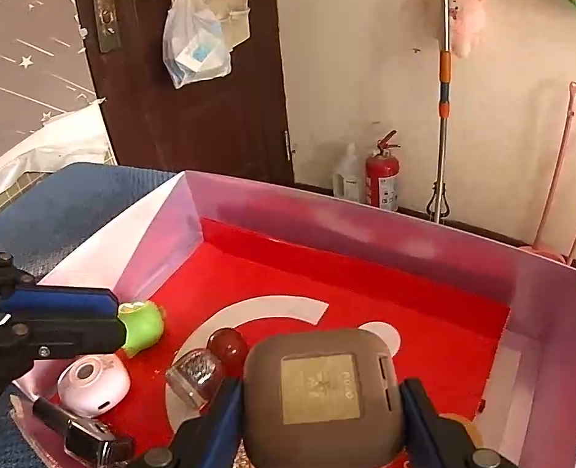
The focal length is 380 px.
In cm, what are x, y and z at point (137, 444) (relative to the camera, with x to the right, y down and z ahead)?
(-9.5, 12.3, 18.9)

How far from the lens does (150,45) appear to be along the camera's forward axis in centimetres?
87.9

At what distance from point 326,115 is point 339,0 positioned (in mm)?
471

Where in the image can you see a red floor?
(448, 334)

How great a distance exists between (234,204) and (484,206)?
1219 mm

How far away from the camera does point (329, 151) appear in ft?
5.039

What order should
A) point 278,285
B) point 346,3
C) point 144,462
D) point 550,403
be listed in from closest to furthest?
point 144,462
point 550,403
point 278,285
point 346,3

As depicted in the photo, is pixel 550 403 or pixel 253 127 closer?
pixel 550 403

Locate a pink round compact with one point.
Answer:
(94, 384)

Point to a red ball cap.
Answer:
(209, 363)

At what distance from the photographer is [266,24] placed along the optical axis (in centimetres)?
125.0

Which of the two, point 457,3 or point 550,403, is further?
point 457,3

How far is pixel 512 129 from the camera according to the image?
1045 mm

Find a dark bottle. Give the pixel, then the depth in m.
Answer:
[93,436], 0.160 m

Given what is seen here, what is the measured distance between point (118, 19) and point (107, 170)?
52.2 centimetres

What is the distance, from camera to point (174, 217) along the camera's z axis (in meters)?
0.317

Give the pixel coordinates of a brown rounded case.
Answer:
(326, 400)

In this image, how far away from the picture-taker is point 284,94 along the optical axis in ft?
4.830

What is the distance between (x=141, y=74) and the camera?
2.913 ft

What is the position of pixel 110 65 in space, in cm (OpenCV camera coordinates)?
(-44.0, -43.1, 79.7)

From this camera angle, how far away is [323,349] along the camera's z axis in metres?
0.112

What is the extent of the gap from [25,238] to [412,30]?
47.03 inches

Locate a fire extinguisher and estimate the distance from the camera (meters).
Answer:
(382, 172), 1.314 meters
